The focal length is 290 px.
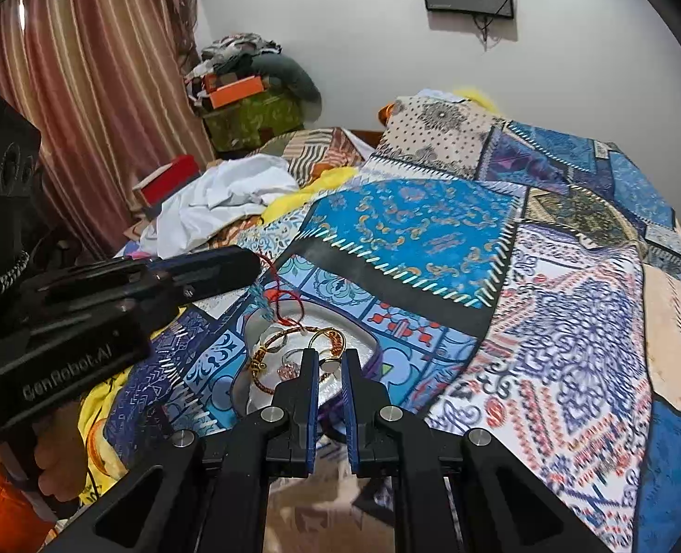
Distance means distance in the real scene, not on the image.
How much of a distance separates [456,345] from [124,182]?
1792 millimetres

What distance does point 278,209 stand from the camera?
466mm

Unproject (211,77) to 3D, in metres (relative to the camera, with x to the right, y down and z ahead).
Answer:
(-0.698, -1.128, 1.201)

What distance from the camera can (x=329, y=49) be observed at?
123.1cm

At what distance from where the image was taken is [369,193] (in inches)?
13.06

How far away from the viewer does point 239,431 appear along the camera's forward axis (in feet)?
0.22

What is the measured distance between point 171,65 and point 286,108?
32.27 inches

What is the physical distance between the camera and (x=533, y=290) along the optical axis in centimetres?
21.2

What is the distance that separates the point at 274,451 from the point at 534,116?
60.26 inches

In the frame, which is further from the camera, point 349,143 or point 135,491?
point 349,143

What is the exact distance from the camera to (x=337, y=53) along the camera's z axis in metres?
1.23

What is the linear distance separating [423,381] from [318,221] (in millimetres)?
204

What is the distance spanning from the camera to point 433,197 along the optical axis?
33.5 centimetres

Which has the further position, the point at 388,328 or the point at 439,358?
the point at 388,328

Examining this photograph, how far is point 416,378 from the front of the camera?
18.8 cm

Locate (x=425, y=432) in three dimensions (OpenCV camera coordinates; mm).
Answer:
(24, 43, 69)

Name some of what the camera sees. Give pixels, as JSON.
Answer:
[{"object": "tray", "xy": [362, 341]}, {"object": "gold ring", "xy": [335, 339]}]

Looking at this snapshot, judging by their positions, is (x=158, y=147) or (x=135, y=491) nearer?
(x=135, y=491)
